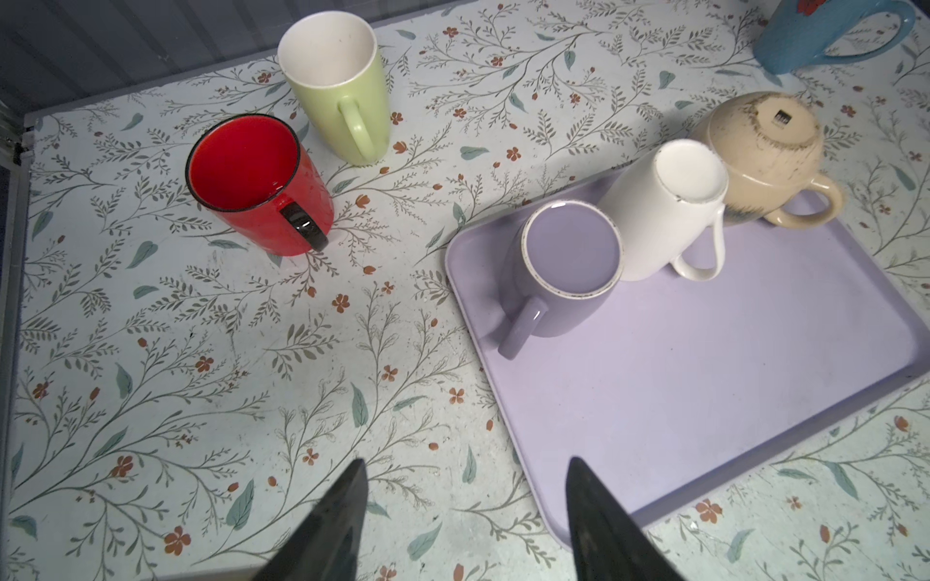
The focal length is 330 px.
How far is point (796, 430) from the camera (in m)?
0.271
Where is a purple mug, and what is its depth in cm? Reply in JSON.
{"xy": [568, 252], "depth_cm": 23.0}
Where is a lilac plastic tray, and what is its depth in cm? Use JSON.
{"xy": [705, 392], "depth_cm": 28.3}
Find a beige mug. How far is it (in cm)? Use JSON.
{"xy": [764, 145], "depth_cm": 25.7}
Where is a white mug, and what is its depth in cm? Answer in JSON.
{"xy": [669, 211], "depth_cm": 23.2}
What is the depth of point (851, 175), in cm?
35.5
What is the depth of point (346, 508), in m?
0.078
